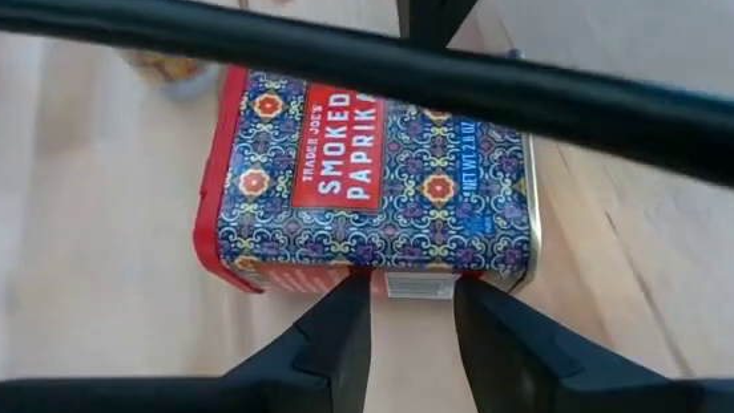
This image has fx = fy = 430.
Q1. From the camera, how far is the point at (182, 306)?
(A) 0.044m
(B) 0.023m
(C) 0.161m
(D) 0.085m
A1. (C)

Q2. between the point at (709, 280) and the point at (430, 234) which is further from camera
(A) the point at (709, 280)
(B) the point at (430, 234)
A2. (A)

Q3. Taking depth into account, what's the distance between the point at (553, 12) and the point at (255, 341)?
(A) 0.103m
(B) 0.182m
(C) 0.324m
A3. (B)

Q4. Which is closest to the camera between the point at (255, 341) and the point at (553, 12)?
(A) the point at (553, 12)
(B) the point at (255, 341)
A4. (B)

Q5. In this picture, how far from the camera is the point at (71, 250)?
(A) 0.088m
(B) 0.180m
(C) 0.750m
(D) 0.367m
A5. (B)

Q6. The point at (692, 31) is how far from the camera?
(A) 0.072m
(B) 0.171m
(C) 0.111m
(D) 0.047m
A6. (B)

